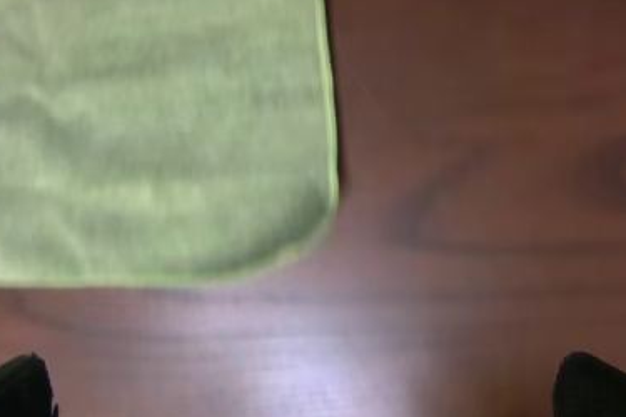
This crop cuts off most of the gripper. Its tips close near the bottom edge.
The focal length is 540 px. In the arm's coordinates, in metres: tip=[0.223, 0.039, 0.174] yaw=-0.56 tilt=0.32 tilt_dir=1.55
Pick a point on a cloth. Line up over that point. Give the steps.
Cloth: at (62, 52)
Spot straight below the gripper: (357, 214)
Gap right in the image ≈ -0.159 m
Gap up in the image ≈ 0.082 m
Image right, in the arm's axes = (cos(yaw), sin(yaw)) = (cos(-0.56), sin(-0.56)) = (0.847, -0.531)
Image up, in the arm's axes = (-sin(yaw), cos(yaw)) = (0.531, 0.847)
Move = gap right × image right + gap up × image up = -0.159 × (0.847, -0.531) + 0.082 × (0.531, 0.847) = (-0.091, 0.154) m
Goal = tip + move = (0.223, 0.039) + (-0.091, 0.154) = (0.132, 0.193) m
Distance to move = √((-0.091)² + 0.154²) = 0.179 m
Already lined up (within 0.02 m)? 0.179 ≥ 0.02, so no
